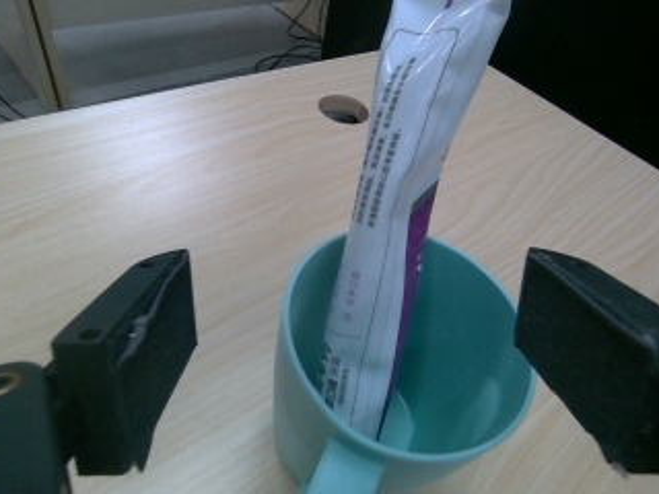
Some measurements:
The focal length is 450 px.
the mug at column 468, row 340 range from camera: 187 millimeters
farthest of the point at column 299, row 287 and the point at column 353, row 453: The point at column 299, row 287
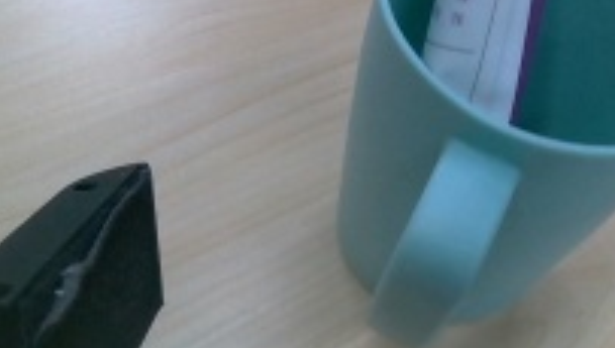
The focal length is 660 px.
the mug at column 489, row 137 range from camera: 134 millimeters
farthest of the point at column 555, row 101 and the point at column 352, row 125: The point at column 555, row 101
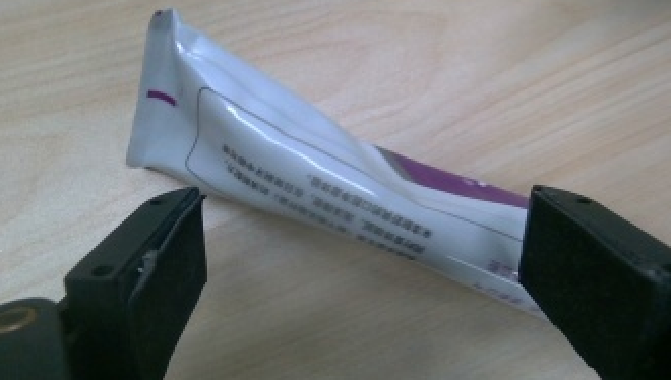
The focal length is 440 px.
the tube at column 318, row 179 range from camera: 100 millimeters
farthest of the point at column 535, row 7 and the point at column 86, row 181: The point at column 535, row 7
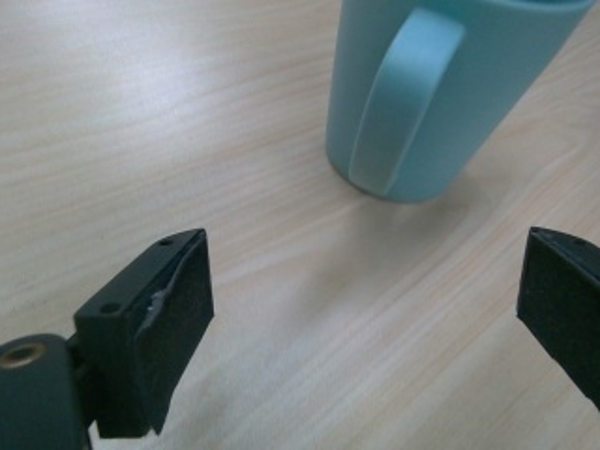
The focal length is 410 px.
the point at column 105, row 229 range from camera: 164 millimeters
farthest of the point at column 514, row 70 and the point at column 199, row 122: The point at column 199, row 122
